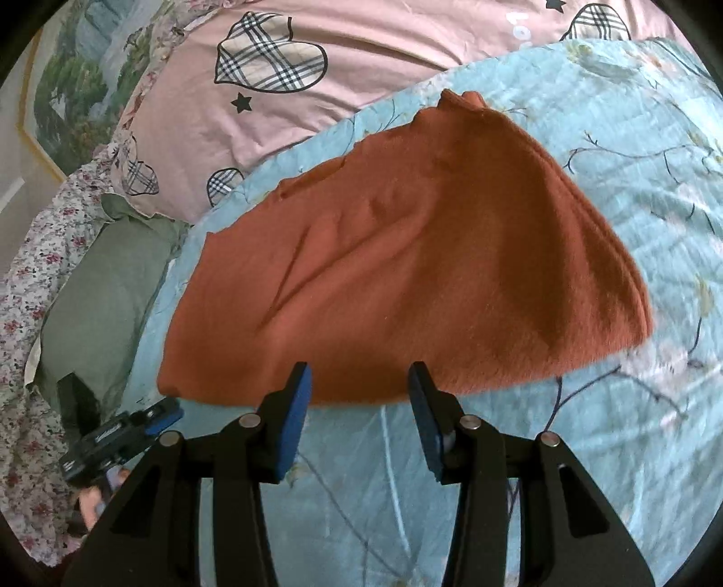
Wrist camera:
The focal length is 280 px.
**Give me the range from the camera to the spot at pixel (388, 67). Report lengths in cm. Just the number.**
31.4

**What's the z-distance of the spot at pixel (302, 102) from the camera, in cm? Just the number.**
37.7

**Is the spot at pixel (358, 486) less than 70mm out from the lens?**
No

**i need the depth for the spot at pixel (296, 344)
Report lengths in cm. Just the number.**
20.0

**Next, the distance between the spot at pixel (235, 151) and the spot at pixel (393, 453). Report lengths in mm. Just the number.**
569

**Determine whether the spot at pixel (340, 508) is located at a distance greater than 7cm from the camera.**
Yes

